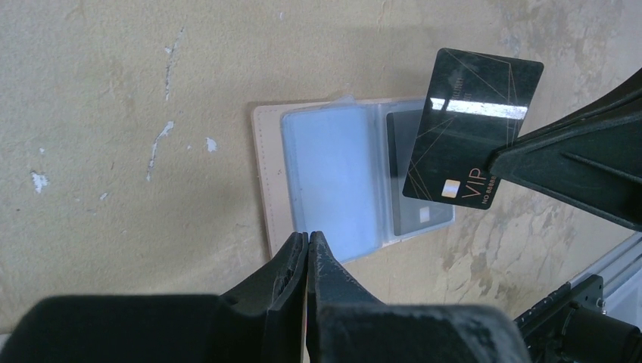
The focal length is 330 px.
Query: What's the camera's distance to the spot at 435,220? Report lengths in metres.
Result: 0.241 metres
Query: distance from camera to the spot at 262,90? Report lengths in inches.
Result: 7.0 inches
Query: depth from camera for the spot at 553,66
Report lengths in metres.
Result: 0.330 metres
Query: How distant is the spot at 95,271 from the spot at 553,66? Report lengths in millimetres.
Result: 417 millimetres
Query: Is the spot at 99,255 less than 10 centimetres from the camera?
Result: no
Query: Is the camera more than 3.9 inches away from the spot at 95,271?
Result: yes
